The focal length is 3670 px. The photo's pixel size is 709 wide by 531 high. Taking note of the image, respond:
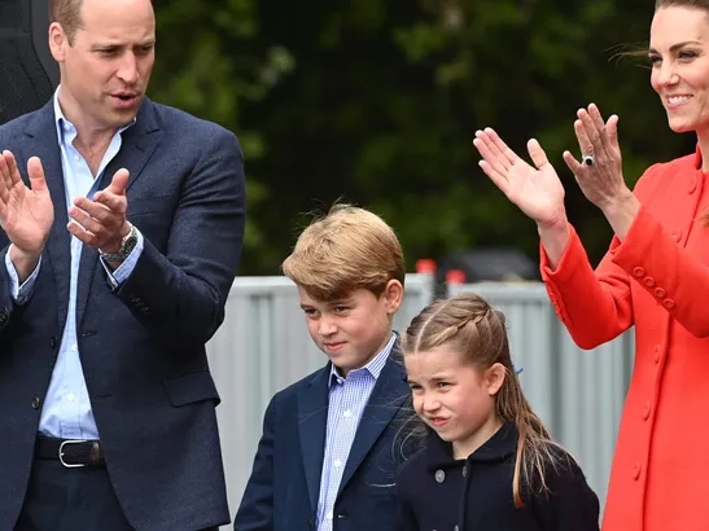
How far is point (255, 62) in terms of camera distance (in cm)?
2721

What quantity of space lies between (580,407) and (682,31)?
6.73 meters

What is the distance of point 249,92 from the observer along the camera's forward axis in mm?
26036

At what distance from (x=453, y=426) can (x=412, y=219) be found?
727 inches

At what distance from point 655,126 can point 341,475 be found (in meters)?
18.0

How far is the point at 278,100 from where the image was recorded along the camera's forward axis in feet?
91.5

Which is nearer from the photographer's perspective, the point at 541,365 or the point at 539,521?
the point at 539,521

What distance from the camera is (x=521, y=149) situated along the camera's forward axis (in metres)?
26.7

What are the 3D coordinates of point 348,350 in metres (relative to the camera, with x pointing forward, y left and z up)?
(8.73, 0.02, -0.20)

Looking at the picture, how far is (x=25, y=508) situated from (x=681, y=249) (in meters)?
1.95

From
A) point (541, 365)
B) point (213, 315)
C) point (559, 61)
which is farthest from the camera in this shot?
point (559, 61)

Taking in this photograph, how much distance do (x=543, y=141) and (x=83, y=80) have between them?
1759cm

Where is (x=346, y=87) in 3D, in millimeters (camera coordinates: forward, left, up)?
(28141, 60, 1366)

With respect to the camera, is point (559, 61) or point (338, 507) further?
point (559, 61)

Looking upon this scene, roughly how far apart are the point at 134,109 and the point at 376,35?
64.0ft

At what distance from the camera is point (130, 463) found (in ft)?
27.3

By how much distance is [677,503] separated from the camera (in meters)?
7.32

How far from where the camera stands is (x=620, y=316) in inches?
308

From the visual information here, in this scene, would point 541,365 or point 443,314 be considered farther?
point 541,365

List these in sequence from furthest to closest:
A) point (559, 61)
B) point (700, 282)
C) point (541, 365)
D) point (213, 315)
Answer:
point (559, 61) > point (541, 365) > point (213, 315) > point (700, 282)

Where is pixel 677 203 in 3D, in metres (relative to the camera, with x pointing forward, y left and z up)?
(7.65, -0.67, 0.13)

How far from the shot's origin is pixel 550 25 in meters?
26.7

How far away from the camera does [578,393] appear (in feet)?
46.6
